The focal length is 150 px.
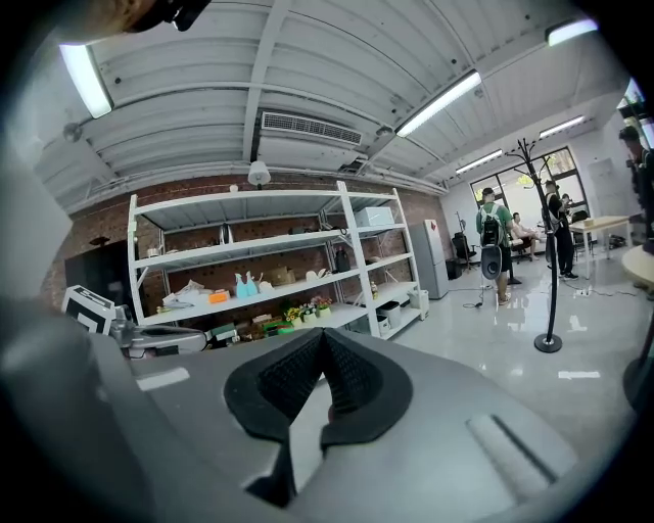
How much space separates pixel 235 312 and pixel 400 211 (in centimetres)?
243.1

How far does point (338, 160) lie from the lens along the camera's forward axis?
200.3 centimetres

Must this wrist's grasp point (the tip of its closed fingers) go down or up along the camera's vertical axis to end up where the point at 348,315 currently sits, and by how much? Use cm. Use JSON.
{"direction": "down", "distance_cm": 49.7}

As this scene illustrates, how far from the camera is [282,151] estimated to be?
1.589 m

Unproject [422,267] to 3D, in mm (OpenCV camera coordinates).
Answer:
(1814, 160, 2666)

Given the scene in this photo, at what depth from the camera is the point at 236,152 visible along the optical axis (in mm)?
1686

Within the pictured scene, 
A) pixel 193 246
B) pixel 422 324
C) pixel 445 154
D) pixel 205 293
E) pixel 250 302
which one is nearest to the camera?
pixel 250 302

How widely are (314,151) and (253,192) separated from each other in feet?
3.556

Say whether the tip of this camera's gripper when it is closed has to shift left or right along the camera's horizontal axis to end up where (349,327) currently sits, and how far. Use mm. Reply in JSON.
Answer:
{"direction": "right", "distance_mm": 326}

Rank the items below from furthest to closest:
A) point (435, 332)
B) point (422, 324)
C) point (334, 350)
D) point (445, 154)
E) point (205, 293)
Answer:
point (445, 154) > point (422, 324) > point (435, 332) > point (205, 293) > point (334, 350)

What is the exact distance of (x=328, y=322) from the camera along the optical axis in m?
1.390

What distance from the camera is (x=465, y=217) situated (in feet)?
12.567

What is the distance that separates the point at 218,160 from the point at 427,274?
3.888 meters

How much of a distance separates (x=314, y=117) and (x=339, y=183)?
951 millimetres

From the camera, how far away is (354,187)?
8.418 feet

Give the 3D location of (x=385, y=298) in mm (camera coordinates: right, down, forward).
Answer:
(667, 454, 1662)

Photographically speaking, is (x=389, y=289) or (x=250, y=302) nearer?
(x=250, y=302)

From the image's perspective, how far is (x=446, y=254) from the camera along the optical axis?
160.81 inches

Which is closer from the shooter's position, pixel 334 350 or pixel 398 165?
pixel 334 350

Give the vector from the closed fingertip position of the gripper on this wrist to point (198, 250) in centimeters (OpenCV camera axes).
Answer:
(-88.6, -10.8, 79.5)

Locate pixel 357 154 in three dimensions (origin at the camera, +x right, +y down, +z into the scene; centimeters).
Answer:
(43.1, -148.1, 194.5)

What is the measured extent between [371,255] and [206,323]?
2411 mm

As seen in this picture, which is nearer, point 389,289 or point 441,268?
point 389,289

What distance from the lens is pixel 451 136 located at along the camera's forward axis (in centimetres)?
192.8

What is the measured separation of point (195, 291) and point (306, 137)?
77.43 inches

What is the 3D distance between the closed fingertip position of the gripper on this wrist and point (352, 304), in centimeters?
173.6

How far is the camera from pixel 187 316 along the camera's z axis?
82.0 centimetres
